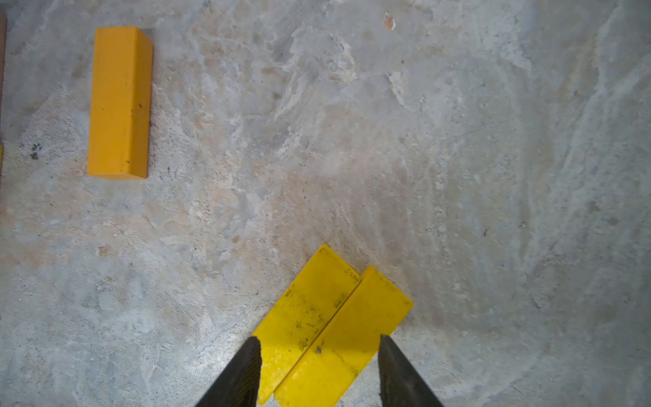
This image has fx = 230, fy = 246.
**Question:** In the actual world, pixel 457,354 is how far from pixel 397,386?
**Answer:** 10.0 centimetres.

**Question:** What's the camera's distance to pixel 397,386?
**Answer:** 7.0 centimetres.

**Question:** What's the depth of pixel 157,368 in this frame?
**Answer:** 15.2 centimetres.

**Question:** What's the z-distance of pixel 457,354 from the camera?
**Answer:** 14.1 centimetres.

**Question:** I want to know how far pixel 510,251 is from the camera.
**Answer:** 14.2 centimetres.

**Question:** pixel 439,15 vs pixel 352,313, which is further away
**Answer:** Pixel 439,15.

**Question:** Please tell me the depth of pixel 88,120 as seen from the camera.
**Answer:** 16.5 centimetres.

